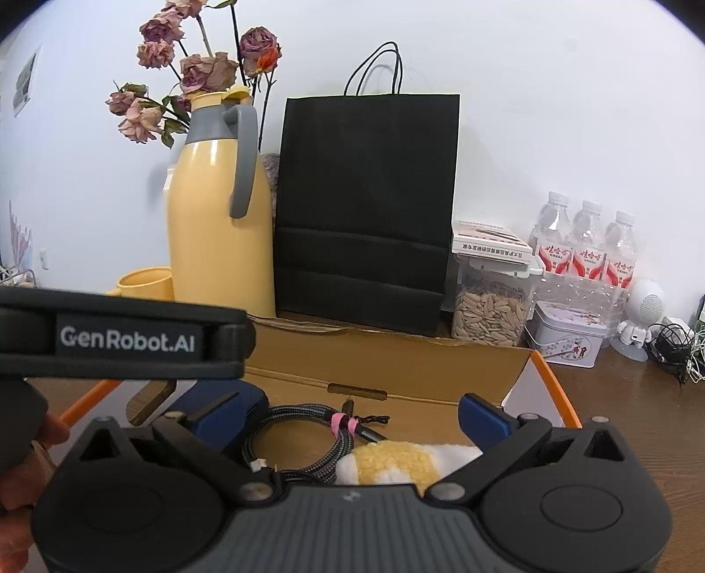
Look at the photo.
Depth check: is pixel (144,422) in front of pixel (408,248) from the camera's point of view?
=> yes
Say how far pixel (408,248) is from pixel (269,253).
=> around 17.9 cm
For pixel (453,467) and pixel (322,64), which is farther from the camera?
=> pixel (322,64)
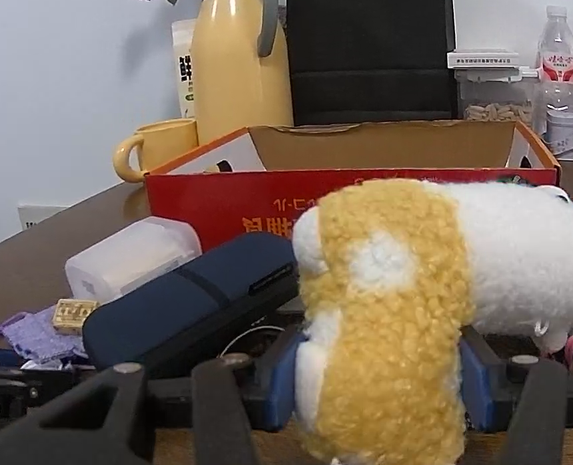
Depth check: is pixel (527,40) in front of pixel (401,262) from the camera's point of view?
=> no
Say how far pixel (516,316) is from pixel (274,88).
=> around 56.9 cm
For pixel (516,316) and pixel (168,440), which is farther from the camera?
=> pixel (168,440)
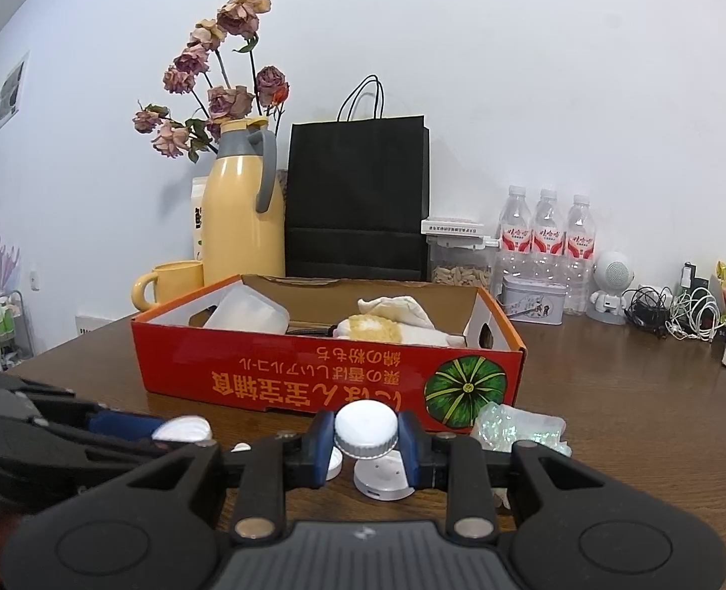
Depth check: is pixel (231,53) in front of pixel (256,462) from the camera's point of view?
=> no
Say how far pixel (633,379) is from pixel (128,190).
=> around 121.6 cm
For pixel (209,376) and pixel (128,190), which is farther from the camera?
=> pixel (128,190)
